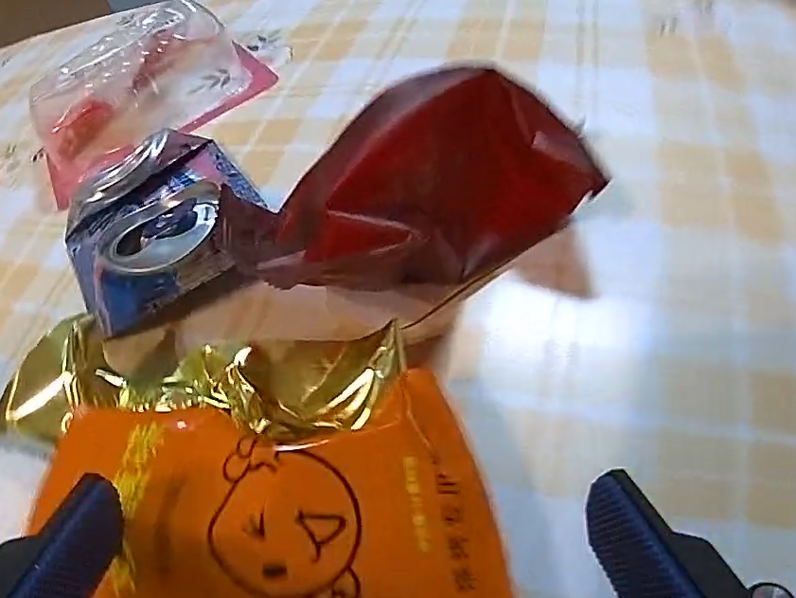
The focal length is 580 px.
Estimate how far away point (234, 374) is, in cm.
16.1
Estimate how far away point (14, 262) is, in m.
0.261
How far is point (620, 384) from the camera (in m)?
0.157
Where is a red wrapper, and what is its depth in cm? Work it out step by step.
Location: (457, 170)
Opposite edges: (354, 119), (462, 284)
Size in the image = √((462 − 354)² + (284 − 119)²) = 197 px
Real size ≈ 6.1 cm
Distance from the camera = focal length × real size / size in the image = 580 × 6.1 / 197 = 18.0 cm
